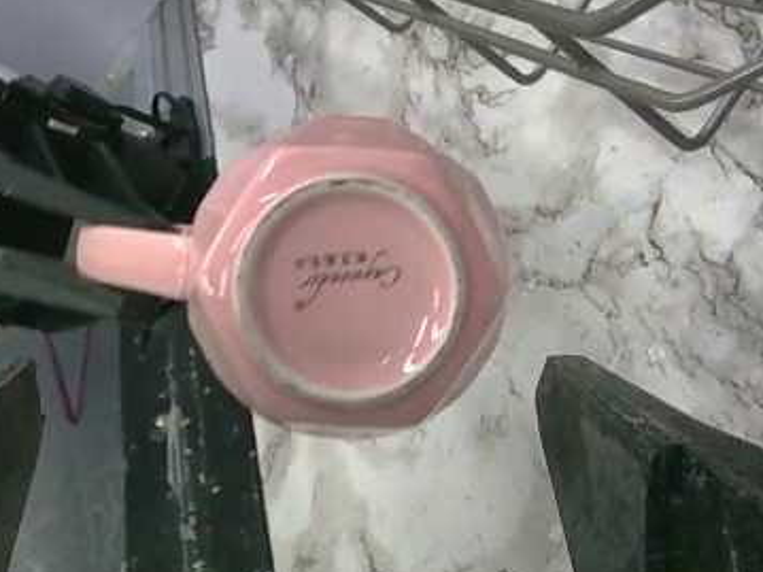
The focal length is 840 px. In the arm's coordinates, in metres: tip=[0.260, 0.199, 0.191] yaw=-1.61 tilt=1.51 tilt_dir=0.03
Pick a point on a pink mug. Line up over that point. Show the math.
Pink mug: pixel (341, 262)
Spot straight below the gripper: (730, 550)
Offset right in the image ≈ 0.003 m
Offset up in the image ≈ 0.026 m
Image right, in the arm's axes = (cos(yaw), sin(yaw)) = (cos(-1.61), sin(-1.61)) = (-0.039, -0.999)
Image up, in the arm's axes = (-sin(yaw), cos(yaw)) = (0.999, -0.039)
Move = offset right × image right + offset up × image up = 0.003 × (-0.039, -0.999) + 0.026 × (0.999, -0.039) = (0.026, -0.004) m
New position = tip + move = (0.260, 0.199) + (0.026, -0.004) = (0.286, 0.195) m
Length of the move = √(0.026² + (-0.004)²) = 0.026 m
Lined up before the move (within 0.02 m)? 0.026 ≥ 0.02, so no
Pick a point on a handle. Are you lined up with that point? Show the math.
Handle: pixel (128, 260)
Spot straight below the gripper: (730, 550)
Offset right in the image ≈ -0.061 m
Offset up in the image ≈ 0.053 m
Image right, in the arm's axes = (cos(yaw), sin(yaw)) = (cos(-1.61), sin(-1.61)) = (-0.039, -0.999)
Image up, in the arm's axes = (-sin(yaw), cos(yaw)) = (0.999, -0.039)
Move = offset right × image right + offset up × image up = -0.061 × (-0.039, -0.999) + 0.053 × (0.999, -0.039) = (0.055, 0.059) m
New position = tip + move = (0.260, 0.199) + (0.055, 0.059) = (0.315, 0.258) m
Length of the move = √(0.055² + 0.059²) = 0.081 m
Lined up (within 0.02 m)? 0.081 ≥ 0.02, so no
